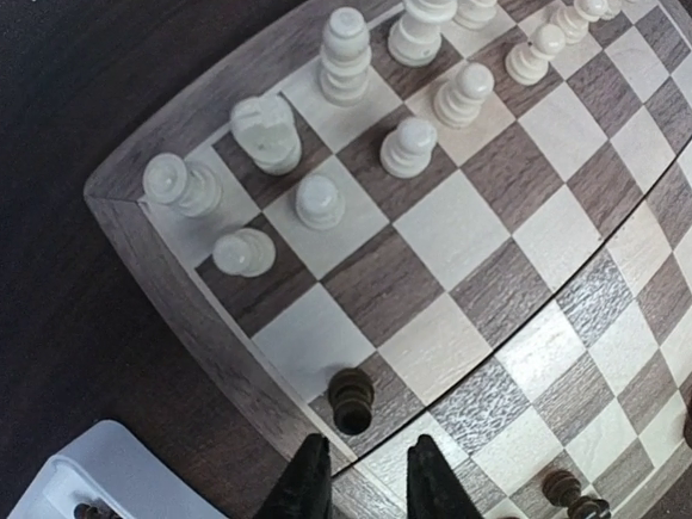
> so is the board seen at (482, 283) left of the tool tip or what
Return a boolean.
False
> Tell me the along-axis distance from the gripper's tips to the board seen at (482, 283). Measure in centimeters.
5 centimeters.
